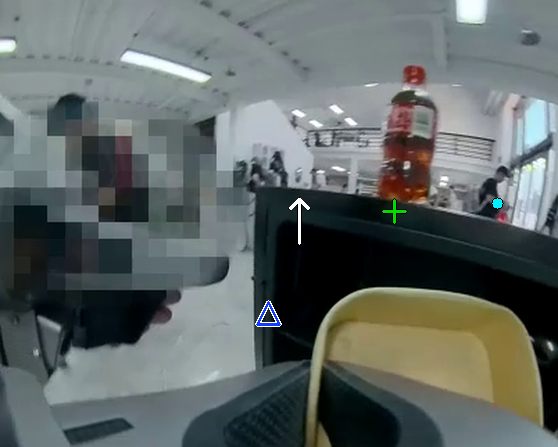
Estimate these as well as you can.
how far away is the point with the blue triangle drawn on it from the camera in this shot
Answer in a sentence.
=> The depth of the point with the blue triangle drawn on it is 26.4 centimetres.
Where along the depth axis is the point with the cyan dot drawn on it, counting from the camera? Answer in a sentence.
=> The point with the cyan dot drawn on it sits 183.3 centimetres from the camera.
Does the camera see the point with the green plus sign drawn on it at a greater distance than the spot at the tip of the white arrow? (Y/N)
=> N
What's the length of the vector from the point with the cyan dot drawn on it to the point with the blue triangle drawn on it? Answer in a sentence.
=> The estimated distance from the point with the blue triangle drawn on it to the point with the cyan dot drawn on it is 320.6 centimetres.
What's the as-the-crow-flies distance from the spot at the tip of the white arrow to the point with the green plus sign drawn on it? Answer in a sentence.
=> A straight line from the spot at the tip of the white arrow to the point with the green plus sign drawn on it would be 10.1 centimetres long.
